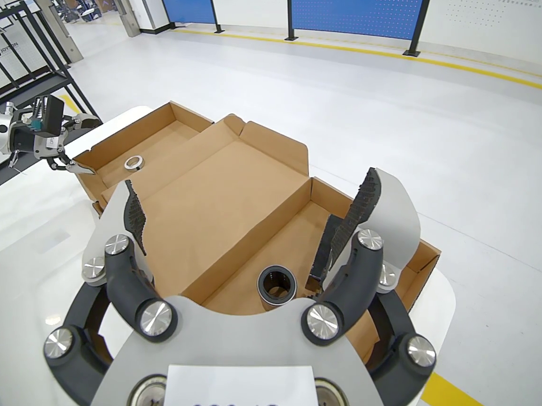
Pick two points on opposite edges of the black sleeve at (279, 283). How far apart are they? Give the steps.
Actual size ~ 4.9 cm
Edges: (259, 293), (294, 276)
Size in pixels = sqrt((294 - 259)**2 + (293 - 276)**2) = 39 px
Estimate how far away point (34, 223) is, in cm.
53.3
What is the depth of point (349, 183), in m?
1.25
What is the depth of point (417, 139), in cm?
138.9
